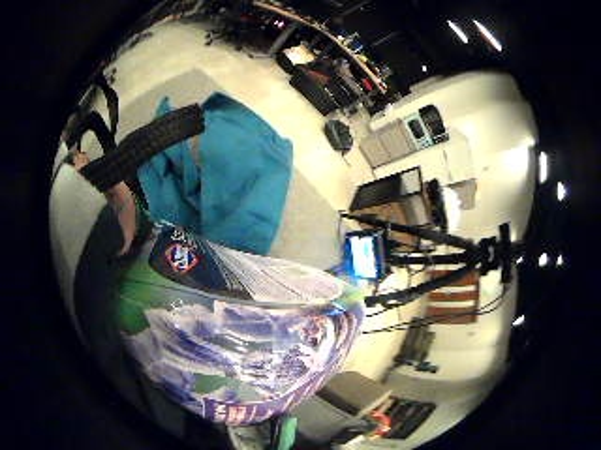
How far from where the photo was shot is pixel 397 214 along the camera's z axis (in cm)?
110.5

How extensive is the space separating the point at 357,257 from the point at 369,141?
2047 millimetres

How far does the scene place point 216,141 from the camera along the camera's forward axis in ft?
0.616

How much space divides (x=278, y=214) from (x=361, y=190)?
60.32 inches

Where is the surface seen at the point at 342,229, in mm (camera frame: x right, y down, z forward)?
(108, 37, 397)

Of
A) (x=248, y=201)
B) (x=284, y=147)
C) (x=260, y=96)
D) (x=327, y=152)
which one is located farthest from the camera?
(x=327, y=152)

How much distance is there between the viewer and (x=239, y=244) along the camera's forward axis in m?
0.175

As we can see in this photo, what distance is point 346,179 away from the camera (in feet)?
4.667

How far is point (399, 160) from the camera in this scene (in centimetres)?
170.4

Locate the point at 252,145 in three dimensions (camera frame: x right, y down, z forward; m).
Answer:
(-0.091, -0.124, 0.221)

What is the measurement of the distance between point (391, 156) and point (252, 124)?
2148 millimetres

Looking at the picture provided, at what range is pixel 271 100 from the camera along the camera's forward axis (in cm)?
101.9

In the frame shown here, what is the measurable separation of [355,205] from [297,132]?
897 millimetres

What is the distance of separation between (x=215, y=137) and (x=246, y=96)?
115.8cm

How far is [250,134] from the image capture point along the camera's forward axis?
0.237 meters

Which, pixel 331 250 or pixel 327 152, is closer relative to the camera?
pixel 331 250

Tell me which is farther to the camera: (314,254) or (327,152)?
(327,152)

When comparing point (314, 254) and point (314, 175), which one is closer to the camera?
point (314, 254)

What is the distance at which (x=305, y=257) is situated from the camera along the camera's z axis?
309mm

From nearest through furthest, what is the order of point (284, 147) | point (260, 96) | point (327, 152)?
point (284, 147)
point (260, 96)
point (327, 152)

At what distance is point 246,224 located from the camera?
0.573 feet

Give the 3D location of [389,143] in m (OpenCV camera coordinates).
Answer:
(1.188, -1.031, 1.660)

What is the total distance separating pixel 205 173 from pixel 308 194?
23.0 centimetres
